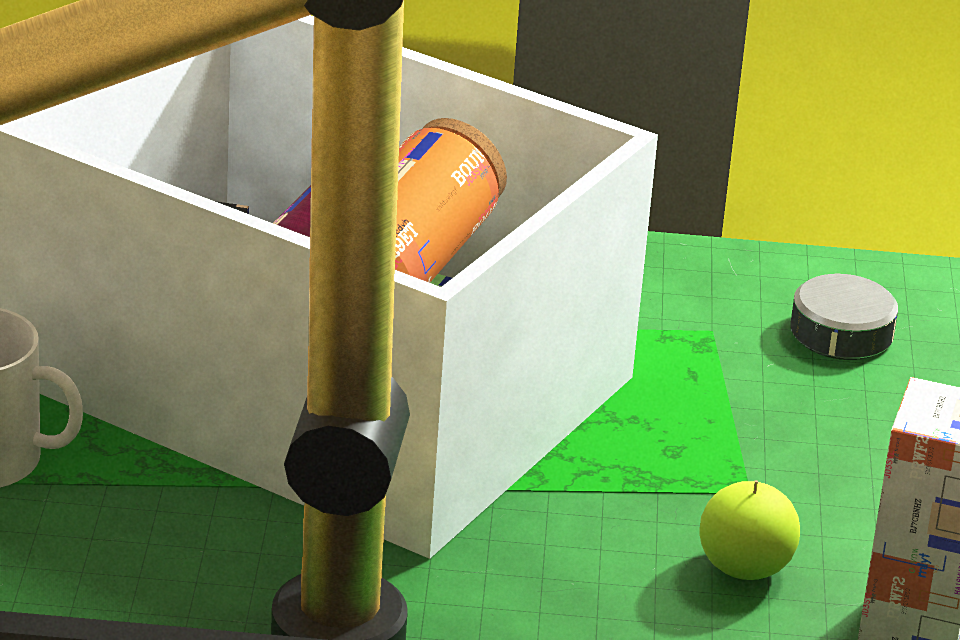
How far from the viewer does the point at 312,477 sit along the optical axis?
2.044 meters

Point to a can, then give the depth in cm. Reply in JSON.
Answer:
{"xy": [844, 316], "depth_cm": 250.6}

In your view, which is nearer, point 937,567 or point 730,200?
point 937,567

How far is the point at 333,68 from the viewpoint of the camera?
189.9 cm

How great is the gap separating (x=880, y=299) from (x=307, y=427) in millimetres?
673

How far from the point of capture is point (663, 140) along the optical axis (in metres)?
4.023

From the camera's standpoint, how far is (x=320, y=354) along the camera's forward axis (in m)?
2.012

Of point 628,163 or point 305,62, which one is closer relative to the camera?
point 628,163

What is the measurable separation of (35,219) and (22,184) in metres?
0.028

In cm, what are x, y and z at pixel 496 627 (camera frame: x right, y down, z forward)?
(1.2, 21.7, 218.9)

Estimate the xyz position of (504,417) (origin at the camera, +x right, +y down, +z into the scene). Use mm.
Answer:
(18, 72, 2283)

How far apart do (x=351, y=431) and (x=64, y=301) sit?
15.87 inches

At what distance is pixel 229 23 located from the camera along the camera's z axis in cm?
185.5

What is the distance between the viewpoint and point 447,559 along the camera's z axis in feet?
7.394

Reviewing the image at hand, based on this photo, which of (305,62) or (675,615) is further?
(305,62)

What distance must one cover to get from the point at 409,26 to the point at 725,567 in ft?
8.934

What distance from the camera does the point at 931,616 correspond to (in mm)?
2158

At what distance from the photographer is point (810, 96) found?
474.8 cm
